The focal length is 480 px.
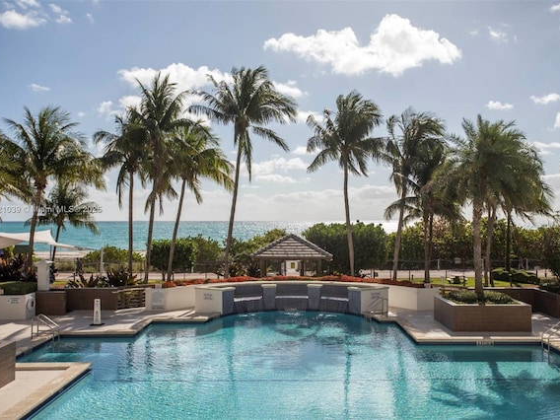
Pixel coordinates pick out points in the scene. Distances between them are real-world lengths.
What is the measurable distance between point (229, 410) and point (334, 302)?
11.1 m

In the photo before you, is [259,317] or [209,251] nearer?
[259,317]

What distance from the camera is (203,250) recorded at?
38182mm

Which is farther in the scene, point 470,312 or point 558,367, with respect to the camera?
point 470,312

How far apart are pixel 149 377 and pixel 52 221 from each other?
24299mm

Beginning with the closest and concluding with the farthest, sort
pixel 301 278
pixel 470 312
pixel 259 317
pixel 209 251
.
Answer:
pixel 470 312, pixel 259 317, pixel 301 278, pixel 209 251

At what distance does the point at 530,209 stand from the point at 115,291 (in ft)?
59.9

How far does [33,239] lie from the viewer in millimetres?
21414

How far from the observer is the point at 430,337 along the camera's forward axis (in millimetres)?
14228

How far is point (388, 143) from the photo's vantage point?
80.4ft

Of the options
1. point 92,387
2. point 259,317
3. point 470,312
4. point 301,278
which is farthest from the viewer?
point 301,278

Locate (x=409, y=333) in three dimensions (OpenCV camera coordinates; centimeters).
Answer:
(409, 390, 1493)

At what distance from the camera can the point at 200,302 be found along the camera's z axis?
62.7 feet

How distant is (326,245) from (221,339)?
18.9 m

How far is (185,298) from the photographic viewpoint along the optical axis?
65.8 ft

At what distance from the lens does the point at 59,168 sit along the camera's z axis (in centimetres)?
2066

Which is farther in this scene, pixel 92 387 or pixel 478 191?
pixel 478 191

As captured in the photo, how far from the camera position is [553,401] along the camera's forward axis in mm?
9601

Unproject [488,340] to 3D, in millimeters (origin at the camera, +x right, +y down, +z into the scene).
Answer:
(6146, 3847, 13909)

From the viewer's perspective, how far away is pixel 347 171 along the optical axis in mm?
24894

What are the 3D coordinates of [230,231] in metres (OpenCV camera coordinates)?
(-2.47, 1.05, 23.78)

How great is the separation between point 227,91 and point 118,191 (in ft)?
24.1

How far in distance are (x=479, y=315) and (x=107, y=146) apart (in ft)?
58.4
